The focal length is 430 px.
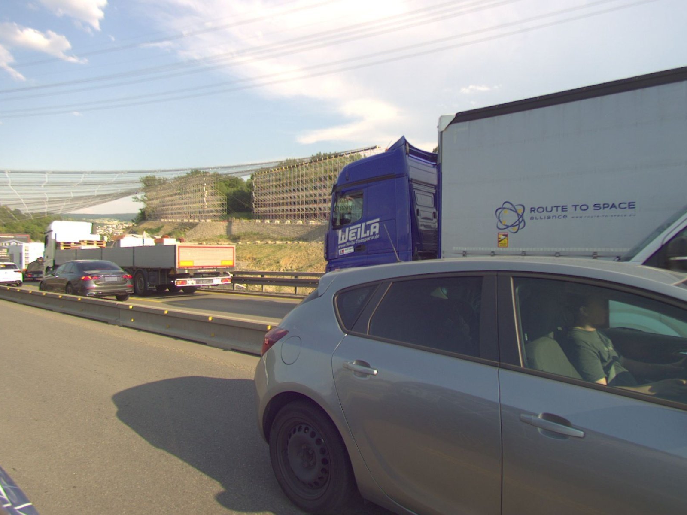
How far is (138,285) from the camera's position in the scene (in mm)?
14106

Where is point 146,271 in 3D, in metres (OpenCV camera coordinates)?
(-7.92, 0.54, 16.94)

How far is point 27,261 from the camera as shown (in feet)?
98.9

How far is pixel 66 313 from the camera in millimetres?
11353

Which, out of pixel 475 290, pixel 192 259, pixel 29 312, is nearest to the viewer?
pixel 475 290

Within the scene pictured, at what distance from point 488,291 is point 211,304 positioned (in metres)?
12.9

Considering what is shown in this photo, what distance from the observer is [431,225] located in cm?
986

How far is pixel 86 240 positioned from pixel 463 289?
27.8 m

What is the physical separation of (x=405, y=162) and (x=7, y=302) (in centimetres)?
1543

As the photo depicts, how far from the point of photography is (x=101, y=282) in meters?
13.3

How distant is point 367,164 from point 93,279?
9742 mm

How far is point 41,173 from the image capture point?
6598 cm

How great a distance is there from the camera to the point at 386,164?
29.6ft

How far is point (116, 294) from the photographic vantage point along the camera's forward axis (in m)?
13.6

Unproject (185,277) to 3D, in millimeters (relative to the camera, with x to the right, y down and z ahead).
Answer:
(-6708, 831, 18023)

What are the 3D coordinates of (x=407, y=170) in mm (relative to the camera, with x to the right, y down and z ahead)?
(1294, -1703, 8655)

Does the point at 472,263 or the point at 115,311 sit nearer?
the point at 472,263

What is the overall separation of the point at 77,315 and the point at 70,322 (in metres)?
0.85

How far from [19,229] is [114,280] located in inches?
1285

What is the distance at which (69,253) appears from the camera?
868 inches

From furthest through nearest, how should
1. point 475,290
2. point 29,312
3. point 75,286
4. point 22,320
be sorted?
point 75,286
point 29,312
point 22,320
point 475,290

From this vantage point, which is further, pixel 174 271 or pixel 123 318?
pixel 174 271

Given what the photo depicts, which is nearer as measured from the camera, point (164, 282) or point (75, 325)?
point (75, 325)
